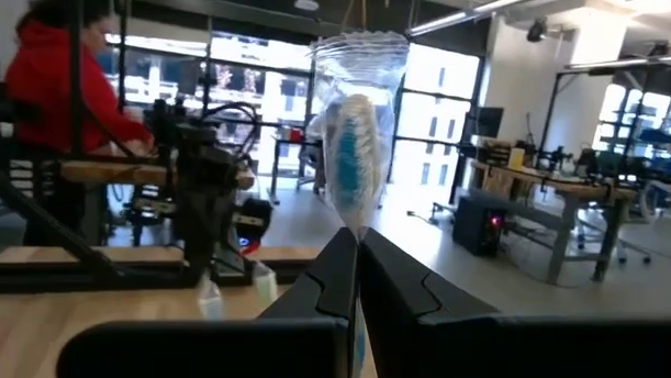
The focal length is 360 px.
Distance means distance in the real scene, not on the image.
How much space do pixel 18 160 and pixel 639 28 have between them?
21.110 feet

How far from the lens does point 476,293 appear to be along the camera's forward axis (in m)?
2.520

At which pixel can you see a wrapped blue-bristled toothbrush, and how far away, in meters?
[355,145], 0.102 meters

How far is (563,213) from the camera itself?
9.585 ft

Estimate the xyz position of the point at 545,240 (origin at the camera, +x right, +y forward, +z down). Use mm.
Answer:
(1822, 3128, 443)

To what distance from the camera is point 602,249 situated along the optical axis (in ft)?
10.418

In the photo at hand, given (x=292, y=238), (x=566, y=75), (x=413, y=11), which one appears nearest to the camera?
(x=292, y=238)

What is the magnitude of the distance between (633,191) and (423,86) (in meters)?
2.770

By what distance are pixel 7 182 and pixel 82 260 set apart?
156 millimetres

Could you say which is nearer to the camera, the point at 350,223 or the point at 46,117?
the point at 350,223

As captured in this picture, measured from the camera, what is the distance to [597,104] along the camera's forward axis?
3949 millimetres

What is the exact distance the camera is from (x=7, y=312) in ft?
1.639

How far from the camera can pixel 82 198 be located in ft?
4.870

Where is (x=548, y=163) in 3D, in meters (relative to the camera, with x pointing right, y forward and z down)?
(2.169, 3.657, -0.264)

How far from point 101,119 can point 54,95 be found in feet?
0.654

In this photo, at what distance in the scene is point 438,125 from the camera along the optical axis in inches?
201.90

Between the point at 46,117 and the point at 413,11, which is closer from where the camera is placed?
the point at 46,117

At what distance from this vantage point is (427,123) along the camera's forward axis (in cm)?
509.6
